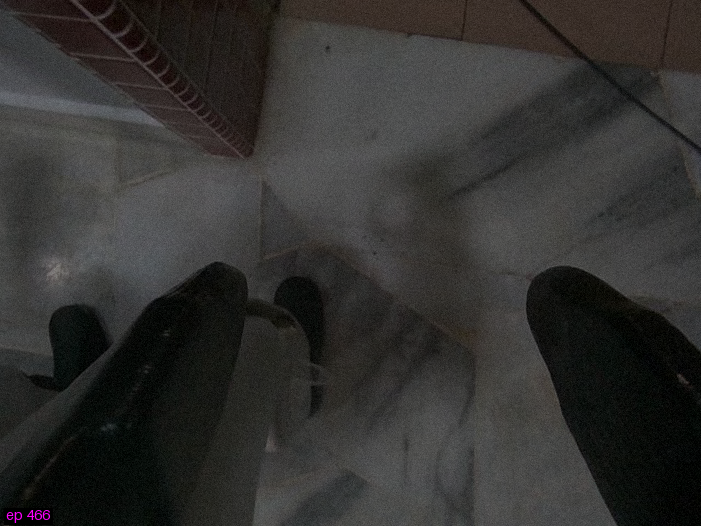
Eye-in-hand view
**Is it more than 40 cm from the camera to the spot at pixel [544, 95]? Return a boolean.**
true

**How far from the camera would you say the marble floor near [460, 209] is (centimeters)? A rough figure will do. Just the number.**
63

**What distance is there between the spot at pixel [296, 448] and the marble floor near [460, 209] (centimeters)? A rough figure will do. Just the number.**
41

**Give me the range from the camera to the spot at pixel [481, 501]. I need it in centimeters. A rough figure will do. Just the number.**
62

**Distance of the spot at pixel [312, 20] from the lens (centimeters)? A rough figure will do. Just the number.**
62

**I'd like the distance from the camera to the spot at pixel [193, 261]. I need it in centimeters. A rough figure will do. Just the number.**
63

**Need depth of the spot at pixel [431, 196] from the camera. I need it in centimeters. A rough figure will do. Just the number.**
63

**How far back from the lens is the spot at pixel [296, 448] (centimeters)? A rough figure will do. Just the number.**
62

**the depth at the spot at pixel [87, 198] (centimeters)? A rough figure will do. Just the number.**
63

